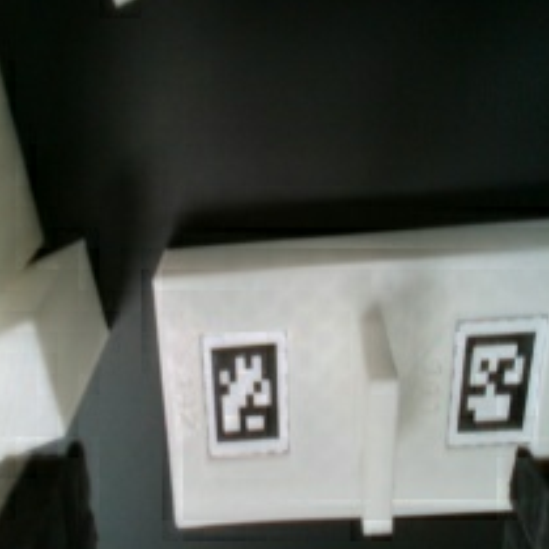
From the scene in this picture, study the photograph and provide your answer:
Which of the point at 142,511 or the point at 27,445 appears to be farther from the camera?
the point at 142,511

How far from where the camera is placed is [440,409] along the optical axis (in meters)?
0.128

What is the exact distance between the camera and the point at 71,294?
120 millimetres

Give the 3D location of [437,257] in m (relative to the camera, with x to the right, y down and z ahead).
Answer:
(0.046, -0.003, 0.118)

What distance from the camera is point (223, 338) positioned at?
124 millimetres

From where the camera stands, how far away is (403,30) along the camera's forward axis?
114mm

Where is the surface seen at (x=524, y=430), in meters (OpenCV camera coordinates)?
(0.077, 0.027, 0.129)

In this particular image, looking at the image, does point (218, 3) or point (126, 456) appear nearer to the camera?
point (218, 3)

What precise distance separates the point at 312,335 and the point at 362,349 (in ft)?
0.051

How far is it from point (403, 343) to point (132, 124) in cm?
8.8

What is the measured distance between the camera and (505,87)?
117 mm

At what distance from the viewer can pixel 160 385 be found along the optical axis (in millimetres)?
143

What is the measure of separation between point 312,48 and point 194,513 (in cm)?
9.2

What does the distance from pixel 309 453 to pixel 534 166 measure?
0.083 metres

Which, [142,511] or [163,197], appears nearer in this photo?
[163,197]

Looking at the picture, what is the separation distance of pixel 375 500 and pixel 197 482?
0.187 feet

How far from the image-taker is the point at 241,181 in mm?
125

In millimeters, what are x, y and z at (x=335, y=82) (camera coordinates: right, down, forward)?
(17, -31, 117)

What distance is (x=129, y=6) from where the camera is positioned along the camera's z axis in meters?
0.113

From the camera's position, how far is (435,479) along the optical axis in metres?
0.134
